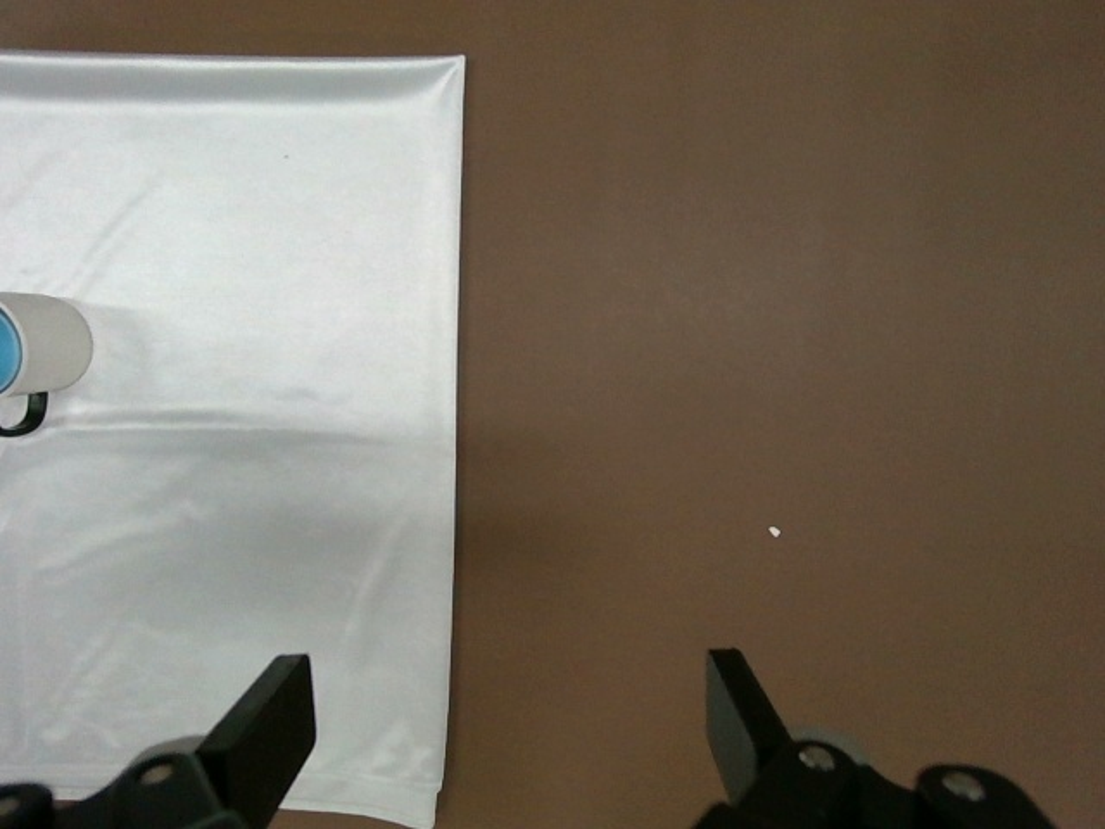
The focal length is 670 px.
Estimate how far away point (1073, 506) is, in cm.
59.5
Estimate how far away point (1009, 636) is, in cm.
60.9
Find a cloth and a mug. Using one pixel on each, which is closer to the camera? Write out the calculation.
Cloth: at (232, 499), depth: about 62.4 cm
Mug: at (44, 332), depth: about 55.5 cm
Compare the depths: 55.5 < 62.4
Closer: mug
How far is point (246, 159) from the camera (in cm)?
59.3
